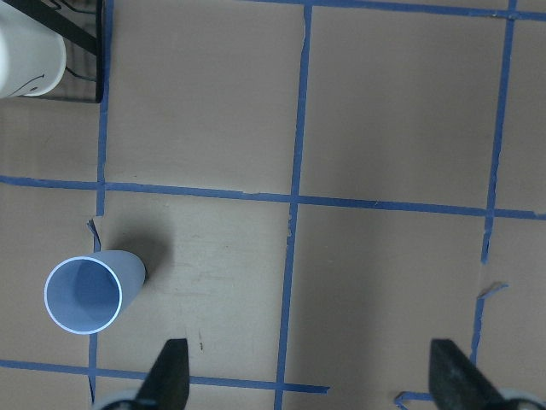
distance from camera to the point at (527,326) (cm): 49.0
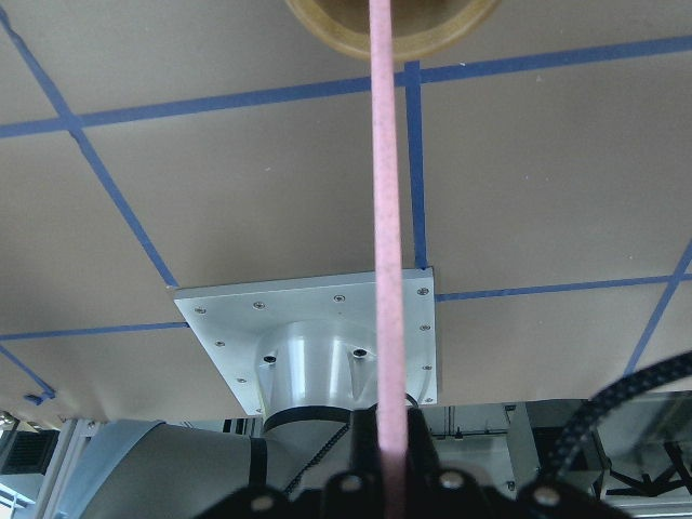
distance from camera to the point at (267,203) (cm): 40.9
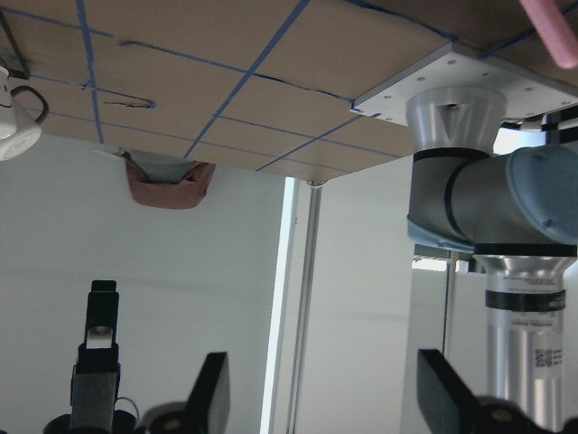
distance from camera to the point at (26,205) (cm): 223.2
